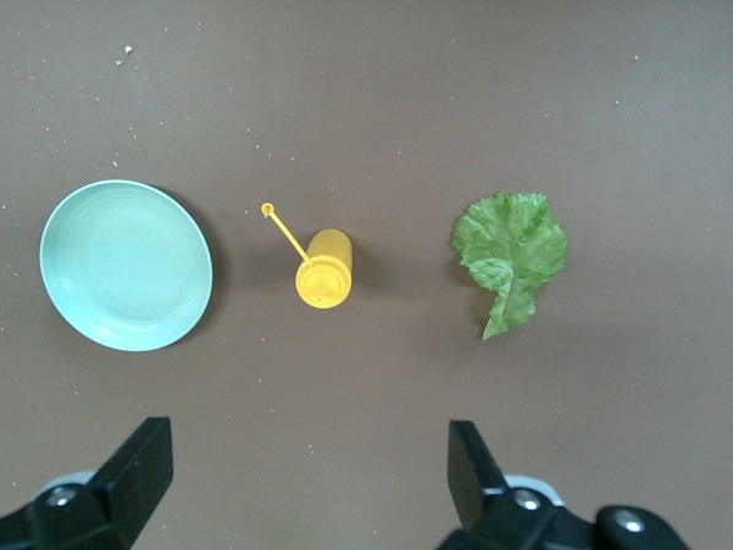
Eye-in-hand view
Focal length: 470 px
My hand camera: how far up or down to the yellow squeeze bottle seen at (x=322, y=270) from my aim?
About 2.4 cm up.
In this wrist-cam shot, should you move up or down to point straight at the green lettuce leaf seen at (x=510, y=251)?
Direction: up.
I need to center on the green lettuce leaf seen at (x=510, y=251). Shift left or right?
Right, I think.
How far away from the viewer does the green lettuce leaf seen at (x=510, y=251) sit?
The depth is 52.3 cm.
I want to know how far the yellow squeeze bottle seen at (x=322, y=270) is from the camera.
Somewhere near 39.2 cm.
